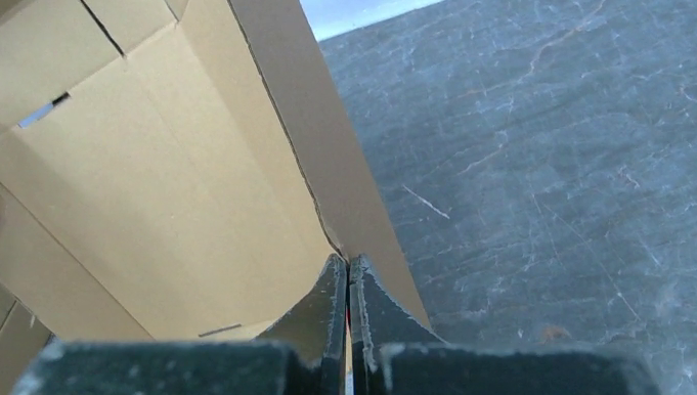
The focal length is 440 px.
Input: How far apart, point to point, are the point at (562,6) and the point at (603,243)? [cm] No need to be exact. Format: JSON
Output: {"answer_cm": 28}
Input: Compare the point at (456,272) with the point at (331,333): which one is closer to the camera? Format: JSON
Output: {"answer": "point at (331,333)"}
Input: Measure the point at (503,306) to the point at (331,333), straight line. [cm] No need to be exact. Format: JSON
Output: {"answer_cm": 29}
